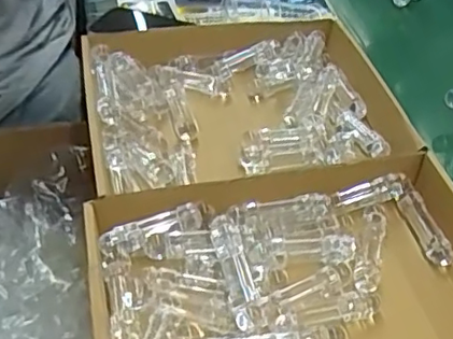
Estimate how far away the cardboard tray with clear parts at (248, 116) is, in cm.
68.9
